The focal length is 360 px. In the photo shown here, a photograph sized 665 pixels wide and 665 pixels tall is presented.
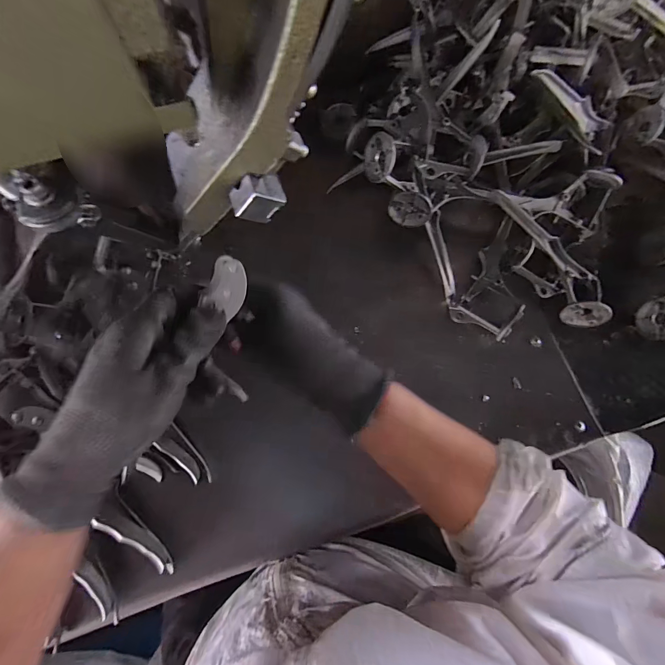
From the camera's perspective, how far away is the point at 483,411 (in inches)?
14.74

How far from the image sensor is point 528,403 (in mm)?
378

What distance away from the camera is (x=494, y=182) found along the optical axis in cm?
41.6

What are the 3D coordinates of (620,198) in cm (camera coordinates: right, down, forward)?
(37.1, -17.2, 46.3)

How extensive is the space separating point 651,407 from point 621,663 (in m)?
0.323

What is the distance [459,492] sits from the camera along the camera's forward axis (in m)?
0.249

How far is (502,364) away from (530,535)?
19.5 cm

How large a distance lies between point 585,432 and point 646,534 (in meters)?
1.089

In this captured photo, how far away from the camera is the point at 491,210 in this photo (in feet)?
1.397

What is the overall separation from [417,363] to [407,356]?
0.041 ft

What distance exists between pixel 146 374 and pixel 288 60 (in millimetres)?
167

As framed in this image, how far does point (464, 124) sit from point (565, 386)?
30.6 cm

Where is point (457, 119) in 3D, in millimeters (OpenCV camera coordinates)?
(141, -240, 406)

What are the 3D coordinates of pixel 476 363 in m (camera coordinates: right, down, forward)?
(0.154, 0.034, 0.385)

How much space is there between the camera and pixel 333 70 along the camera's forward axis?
0.442 meters

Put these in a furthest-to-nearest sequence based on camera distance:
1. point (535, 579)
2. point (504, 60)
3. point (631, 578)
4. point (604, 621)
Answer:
1. point (504, 60)
2. point (535, 579)
3. point (631, 578)
4. point (604, 621)

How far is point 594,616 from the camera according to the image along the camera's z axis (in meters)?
0.181

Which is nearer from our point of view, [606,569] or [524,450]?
[606,569]

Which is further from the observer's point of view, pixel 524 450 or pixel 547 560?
pixel 524 450

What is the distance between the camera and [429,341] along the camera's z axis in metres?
0.388

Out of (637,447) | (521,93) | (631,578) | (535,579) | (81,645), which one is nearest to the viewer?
(631,578)

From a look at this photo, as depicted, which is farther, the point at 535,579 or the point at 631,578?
the point at 535,579

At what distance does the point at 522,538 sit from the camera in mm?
230
